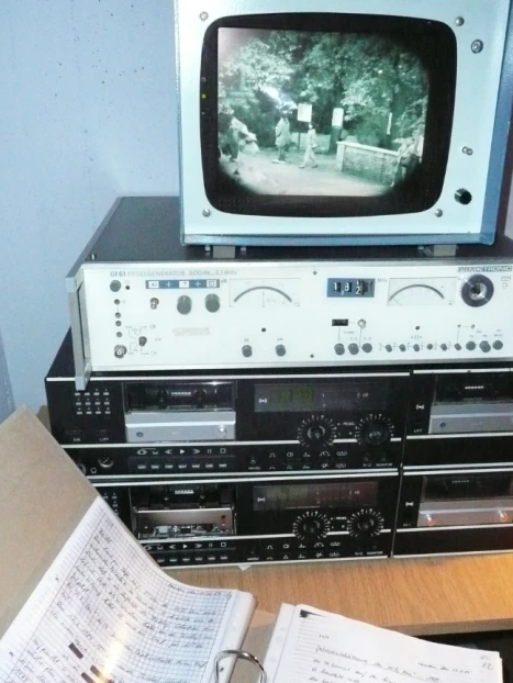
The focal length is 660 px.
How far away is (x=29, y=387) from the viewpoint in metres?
1.46

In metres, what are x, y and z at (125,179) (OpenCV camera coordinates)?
(-0.26, -0.32, 1.29)

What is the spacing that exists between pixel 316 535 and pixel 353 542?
6 centimetres

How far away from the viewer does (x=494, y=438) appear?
100 centimetres

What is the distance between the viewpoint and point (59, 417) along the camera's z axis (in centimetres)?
95

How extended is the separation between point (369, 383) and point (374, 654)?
0.36 meters

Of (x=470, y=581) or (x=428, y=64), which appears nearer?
(x=428, y=64)

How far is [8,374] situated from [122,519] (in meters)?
0.56

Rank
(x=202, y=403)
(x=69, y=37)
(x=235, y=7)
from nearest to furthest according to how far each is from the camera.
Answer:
(x=235, y=7) < (x=202, y=403) < (x=69, y=37)

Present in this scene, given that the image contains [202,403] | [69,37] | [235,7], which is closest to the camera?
[235,7]

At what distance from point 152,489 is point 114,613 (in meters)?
0.20

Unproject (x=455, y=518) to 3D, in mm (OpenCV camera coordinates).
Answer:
(321, 286, 1064)

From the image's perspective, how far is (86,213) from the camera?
1.31 metres

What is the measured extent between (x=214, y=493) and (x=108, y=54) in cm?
80

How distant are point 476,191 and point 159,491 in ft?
2.12

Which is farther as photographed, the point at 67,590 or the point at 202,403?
the point at 202,403

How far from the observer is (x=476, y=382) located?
0.96 m

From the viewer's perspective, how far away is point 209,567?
106cm

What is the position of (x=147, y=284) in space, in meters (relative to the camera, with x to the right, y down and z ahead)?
(-0.15, -0.08, 0.88)

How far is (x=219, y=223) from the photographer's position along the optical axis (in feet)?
3.00

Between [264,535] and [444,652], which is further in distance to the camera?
[264,535]

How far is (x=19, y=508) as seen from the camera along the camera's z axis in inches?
33.2

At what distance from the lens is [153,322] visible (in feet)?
2.99
